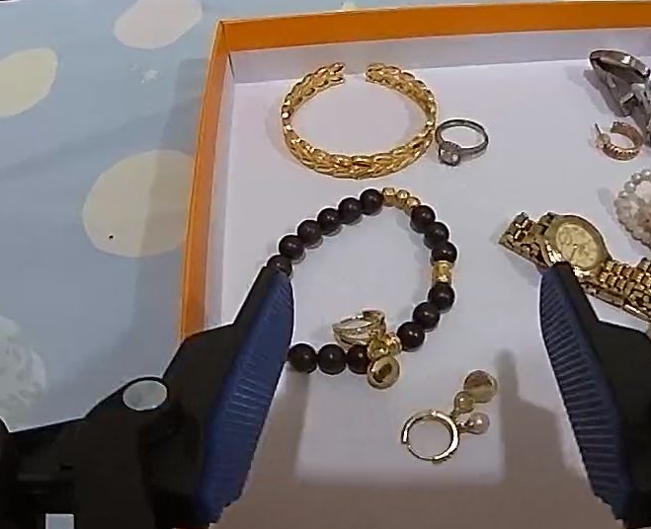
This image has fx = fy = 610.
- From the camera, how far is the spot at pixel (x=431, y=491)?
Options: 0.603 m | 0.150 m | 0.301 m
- 0.150 m
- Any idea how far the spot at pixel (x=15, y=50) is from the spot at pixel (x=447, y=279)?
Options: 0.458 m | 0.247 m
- 0.247 m
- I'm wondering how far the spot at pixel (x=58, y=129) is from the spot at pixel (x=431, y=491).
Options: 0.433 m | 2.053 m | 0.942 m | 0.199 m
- 0.199 m
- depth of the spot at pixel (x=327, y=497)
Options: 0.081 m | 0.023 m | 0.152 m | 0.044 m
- 0.152 m
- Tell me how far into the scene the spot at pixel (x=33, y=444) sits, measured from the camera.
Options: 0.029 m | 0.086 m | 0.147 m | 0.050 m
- 0.086 m
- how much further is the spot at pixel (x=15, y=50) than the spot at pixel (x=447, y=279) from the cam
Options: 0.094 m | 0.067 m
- 0.094 m
